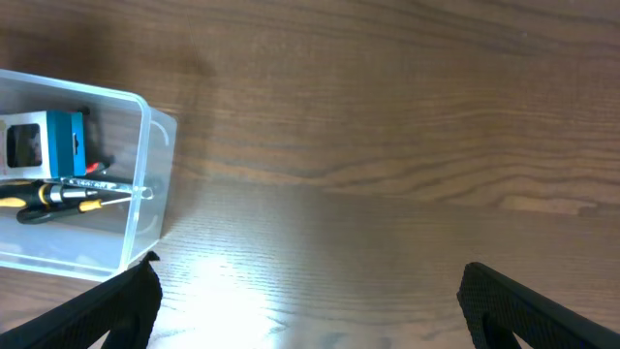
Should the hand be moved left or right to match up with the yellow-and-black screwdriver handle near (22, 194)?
left

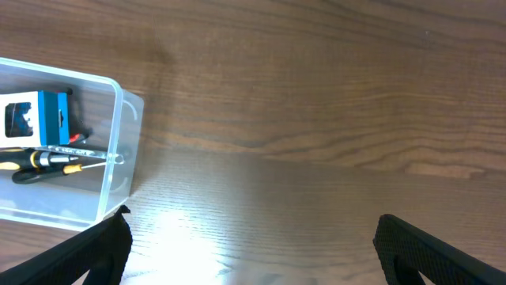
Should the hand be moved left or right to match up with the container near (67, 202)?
left

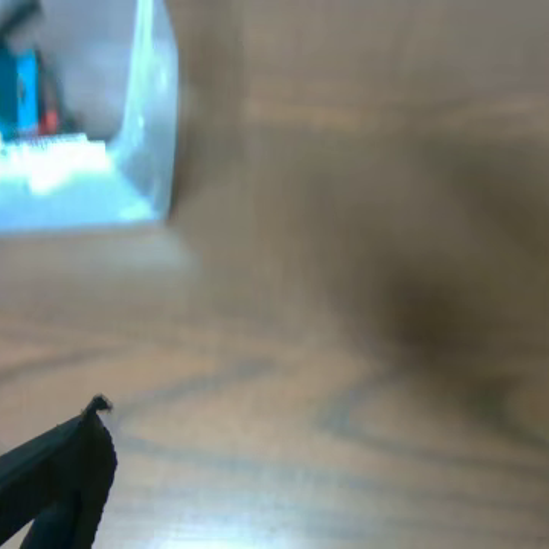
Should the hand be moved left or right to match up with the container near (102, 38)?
left

